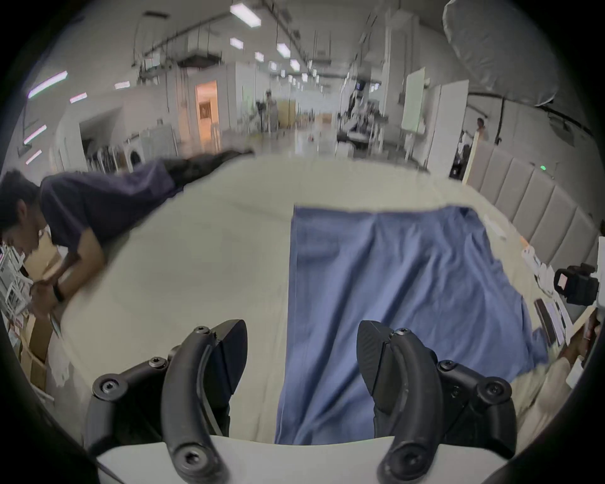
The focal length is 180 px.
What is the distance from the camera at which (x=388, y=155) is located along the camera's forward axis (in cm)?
343.2

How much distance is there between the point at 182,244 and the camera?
34.5cm

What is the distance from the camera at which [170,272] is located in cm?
28.5

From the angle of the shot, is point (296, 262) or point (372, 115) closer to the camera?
point (296, 262)

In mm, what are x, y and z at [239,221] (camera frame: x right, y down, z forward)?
(-150, -50, 412)

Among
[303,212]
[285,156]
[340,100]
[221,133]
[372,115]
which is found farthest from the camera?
[221,133]

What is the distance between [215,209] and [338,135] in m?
3.892

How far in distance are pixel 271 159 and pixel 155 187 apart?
587 mm

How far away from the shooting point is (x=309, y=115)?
5.520m

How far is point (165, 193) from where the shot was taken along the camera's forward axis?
51.6 cm

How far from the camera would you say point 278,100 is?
519.5 cm

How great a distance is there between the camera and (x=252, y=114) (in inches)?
199.92

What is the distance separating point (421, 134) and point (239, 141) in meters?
4.790

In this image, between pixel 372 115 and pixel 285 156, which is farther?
pixel 372 115

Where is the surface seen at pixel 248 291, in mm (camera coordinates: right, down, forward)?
(-85, 76, 268)

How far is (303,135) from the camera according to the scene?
193.35 inches

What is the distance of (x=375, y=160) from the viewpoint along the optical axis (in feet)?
9.730

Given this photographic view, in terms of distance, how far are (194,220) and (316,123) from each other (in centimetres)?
686.3

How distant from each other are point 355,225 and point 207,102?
7.991 metres

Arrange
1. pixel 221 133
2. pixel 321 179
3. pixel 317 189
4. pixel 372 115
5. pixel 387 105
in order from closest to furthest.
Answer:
pixel 317 189 < pixel 321 179 < pixel 372 115 < pixel 387 105 < pixel 221 133

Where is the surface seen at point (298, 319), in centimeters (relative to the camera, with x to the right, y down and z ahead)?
(-0.5, 10.8, 23.6)

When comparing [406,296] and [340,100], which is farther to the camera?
[340,100]

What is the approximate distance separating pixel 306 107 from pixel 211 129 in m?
3.462
